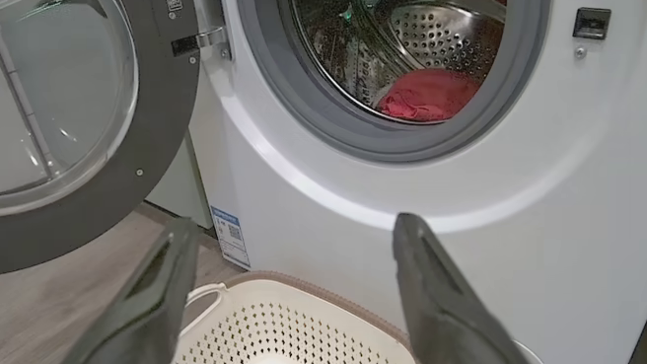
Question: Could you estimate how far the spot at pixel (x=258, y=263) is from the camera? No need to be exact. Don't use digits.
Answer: eighty centimetres

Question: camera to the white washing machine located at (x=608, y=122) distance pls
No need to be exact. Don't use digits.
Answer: thirty-seven centimetres

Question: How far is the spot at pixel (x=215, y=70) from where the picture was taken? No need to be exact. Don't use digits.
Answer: sixty-two centimetres

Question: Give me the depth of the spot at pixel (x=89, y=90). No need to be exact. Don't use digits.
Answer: fifty centimetres

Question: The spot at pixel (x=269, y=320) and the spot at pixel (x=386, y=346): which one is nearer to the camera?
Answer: the spot at pixel (x=386, y=346)

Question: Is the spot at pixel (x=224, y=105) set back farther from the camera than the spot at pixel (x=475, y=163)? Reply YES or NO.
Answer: YES

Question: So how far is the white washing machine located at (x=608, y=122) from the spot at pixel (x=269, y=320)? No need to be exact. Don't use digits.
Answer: forty-eight centimetres

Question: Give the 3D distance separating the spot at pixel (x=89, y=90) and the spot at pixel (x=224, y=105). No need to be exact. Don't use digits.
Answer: eighteen centimetres

